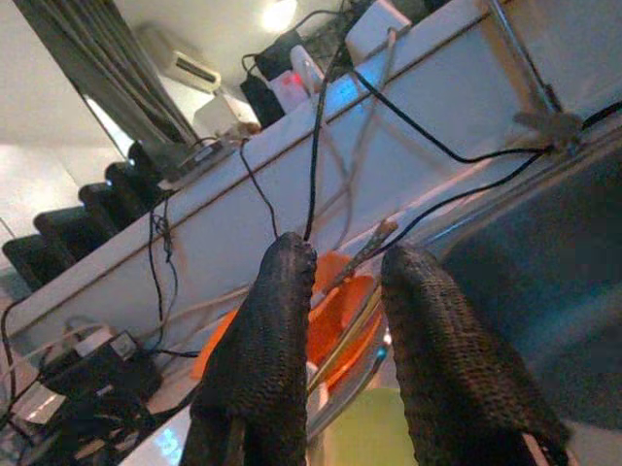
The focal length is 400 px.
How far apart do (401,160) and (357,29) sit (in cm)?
17.9

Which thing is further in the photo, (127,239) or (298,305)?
(127,239)

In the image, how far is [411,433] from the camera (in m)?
0.07

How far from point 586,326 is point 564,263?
75mm

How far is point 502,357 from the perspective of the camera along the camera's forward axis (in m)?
0.06

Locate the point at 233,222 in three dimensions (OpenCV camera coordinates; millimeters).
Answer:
(-122, -19, 589)

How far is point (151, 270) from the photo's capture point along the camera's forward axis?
2.059ft

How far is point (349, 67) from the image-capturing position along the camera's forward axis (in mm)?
513

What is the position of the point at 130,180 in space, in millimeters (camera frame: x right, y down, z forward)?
(-305, -92, 641)

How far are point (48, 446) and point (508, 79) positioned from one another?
2.244 ft

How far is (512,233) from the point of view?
18.18 inches

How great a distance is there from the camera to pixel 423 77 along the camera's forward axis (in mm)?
507

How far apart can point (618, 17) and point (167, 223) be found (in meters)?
0.65

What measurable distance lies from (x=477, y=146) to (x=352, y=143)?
0.555 ft

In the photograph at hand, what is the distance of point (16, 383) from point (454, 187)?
74.5 centimetres

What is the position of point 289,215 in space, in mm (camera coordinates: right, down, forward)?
(-37, -29, 572)

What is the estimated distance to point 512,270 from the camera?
1.520 ft

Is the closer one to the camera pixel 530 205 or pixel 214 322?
pixel 530 205

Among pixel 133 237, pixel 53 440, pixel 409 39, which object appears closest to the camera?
pixel 53 440

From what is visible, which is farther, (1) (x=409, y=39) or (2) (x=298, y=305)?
(1) (x=409, y=39)

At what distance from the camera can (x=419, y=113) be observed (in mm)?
520

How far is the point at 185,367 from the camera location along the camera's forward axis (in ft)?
2.00

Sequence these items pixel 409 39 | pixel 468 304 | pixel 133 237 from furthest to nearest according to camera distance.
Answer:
pixel 133 237
pixel 409 39
pixel 468 304
